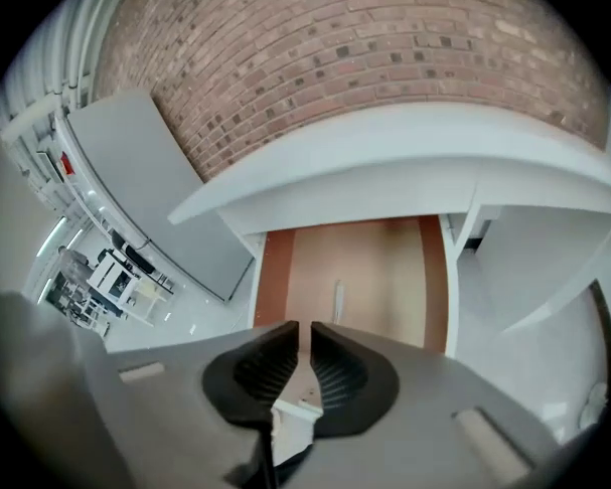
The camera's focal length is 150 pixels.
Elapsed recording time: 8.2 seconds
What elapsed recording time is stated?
The stated elapsed recording time is 8.2 seconds.
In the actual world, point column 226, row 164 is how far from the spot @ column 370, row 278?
977 mm
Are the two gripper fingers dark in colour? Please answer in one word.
Yes
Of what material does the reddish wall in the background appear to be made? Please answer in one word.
Brick
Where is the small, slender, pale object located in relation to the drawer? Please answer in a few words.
Inside the open drawer
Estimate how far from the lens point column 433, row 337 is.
163 mm
